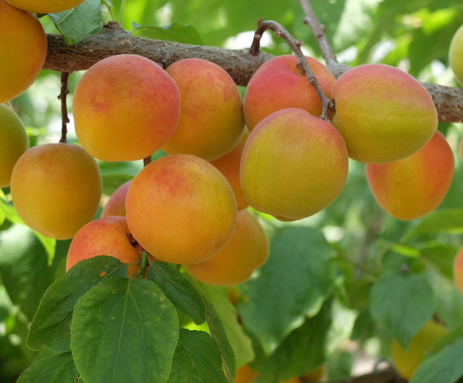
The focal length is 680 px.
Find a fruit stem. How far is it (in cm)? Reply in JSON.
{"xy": [300, 59], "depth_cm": 29.3}
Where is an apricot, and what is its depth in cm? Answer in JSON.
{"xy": [293, 165], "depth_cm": 26.3}
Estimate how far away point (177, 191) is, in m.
0.272
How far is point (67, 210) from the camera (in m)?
0.316
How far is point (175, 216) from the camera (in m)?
0.271
